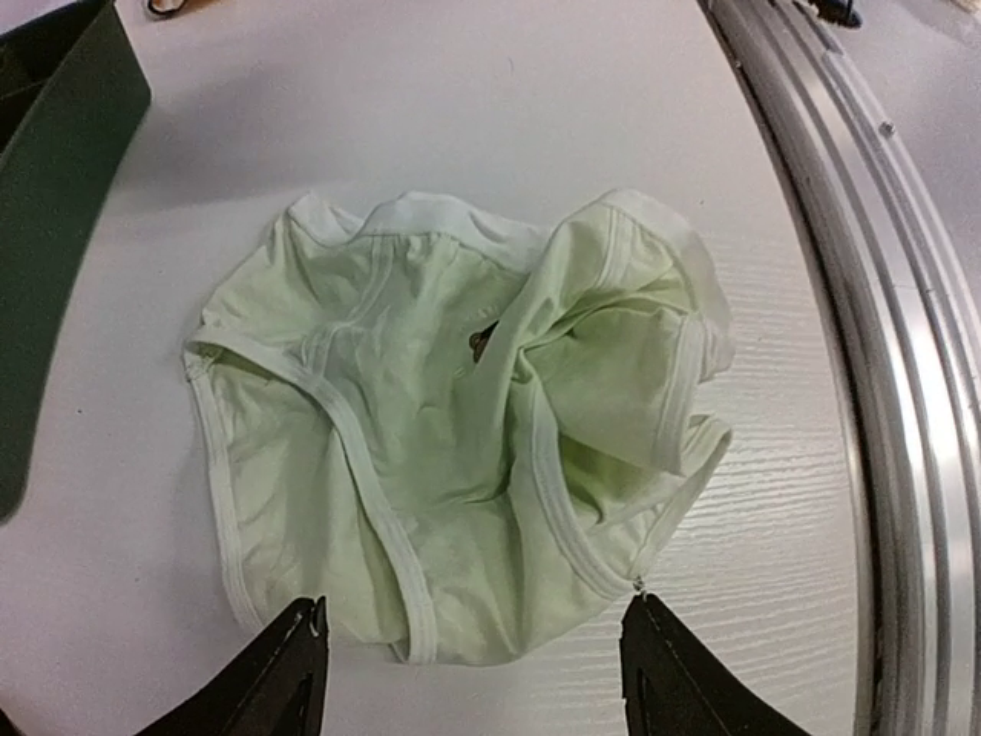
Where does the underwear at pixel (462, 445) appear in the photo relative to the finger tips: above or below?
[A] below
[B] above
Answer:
[B] above
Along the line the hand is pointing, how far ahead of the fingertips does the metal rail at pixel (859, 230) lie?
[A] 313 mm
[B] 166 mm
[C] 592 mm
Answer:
[B] 166 mm
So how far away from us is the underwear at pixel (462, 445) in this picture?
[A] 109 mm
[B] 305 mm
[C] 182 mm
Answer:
[C] 182 mm
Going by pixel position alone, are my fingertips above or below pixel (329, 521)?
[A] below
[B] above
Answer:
[A] below
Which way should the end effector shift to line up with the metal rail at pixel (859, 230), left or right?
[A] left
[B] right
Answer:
[B] right
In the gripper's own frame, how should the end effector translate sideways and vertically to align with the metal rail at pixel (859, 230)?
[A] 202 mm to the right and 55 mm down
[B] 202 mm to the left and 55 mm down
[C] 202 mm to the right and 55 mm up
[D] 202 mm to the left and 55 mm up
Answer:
[C] 202 mm to the right and 55 mm up
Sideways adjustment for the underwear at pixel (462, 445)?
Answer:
5 mm to the left
